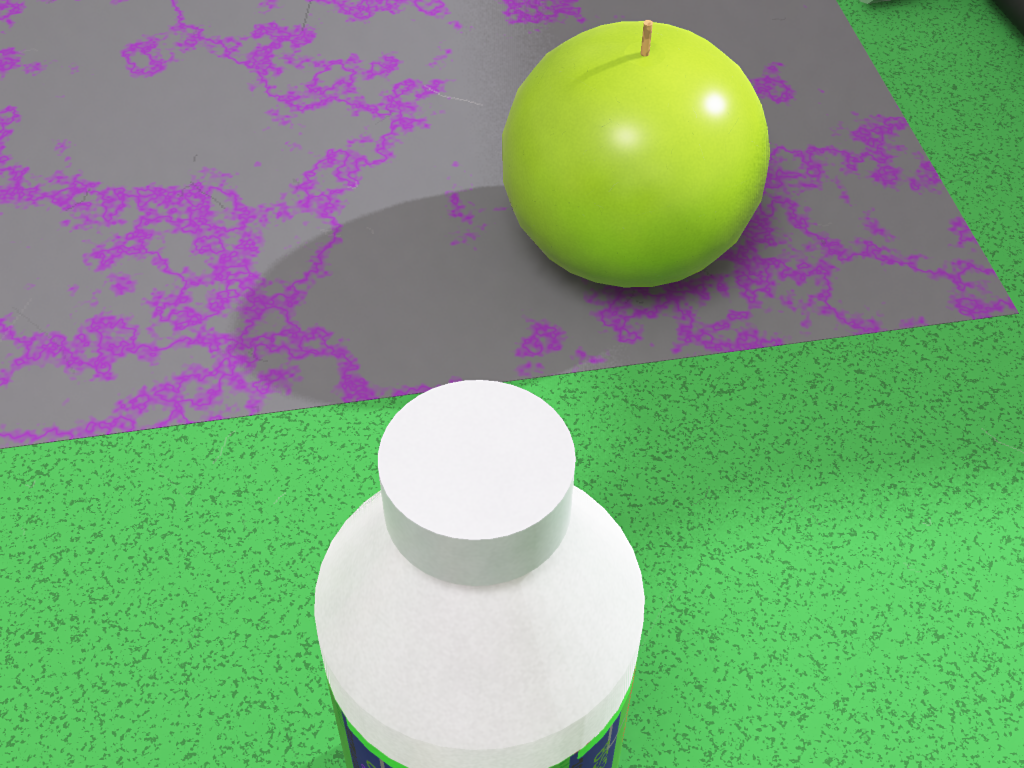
Question: 36 centimeters — is the bottle at (479, 596) closer than that to the camera?
Answer: yes

Question: Which is farther out, the spot at pixel (389, 470) or the spot at pixel (641, 123)?
Answer: the spot at pixel (641, 123)

Question: Pick the farther one: the spot at pixel (467, 66) or the spot at pixel (342, 578).
Answer: the spot at pixel (467, 66)

Question: Tell me the distance from the camera to the spot at pixel (884, 429). (in centimetres)
Answer: 36.8 centimeters

